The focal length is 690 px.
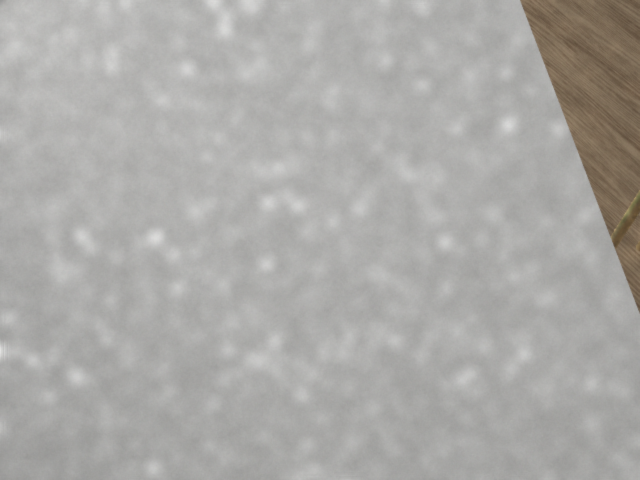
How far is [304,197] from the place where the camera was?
0.138m

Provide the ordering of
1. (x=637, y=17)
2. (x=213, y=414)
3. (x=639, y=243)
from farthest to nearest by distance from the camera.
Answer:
(x=637, y=17)
(x=639, y=243)
(x=213, y=414)

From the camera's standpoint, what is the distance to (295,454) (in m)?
0.110

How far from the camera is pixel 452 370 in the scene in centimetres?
11.8

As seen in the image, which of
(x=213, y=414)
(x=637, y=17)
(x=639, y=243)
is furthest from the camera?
(x=637, y=17)

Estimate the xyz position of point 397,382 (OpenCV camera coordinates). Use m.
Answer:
(0.013, 0.024, 0.117)

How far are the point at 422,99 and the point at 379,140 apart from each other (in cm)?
1.5

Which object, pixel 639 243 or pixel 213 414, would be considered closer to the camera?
pixel 213 414

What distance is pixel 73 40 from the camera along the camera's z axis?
0.163 metres

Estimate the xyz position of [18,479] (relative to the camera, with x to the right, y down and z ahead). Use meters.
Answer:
(-0.047, 0.038, 0.109)

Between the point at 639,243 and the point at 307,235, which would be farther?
the point at 639,243

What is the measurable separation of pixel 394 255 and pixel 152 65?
73mm

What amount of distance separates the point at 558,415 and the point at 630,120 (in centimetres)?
77.3

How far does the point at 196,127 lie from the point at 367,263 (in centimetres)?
4.9

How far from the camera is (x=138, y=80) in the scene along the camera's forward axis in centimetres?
15.6

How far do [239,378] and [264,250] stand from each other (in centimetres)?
2.6

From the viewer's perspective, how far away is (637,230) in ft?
2.352

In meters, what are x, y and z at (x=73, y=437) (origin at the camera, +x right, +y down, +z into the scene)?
(-0.040, 0.032, 0.112)

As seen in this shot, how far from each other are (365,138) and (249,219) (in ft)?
0.102

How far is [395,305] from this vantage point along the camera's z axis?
0.409 feet

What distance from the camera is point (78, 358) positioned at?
12.0cm

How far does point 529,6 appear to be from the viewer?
2.975ft

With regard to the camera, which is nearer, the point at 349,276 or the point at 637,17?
the point at 349,276
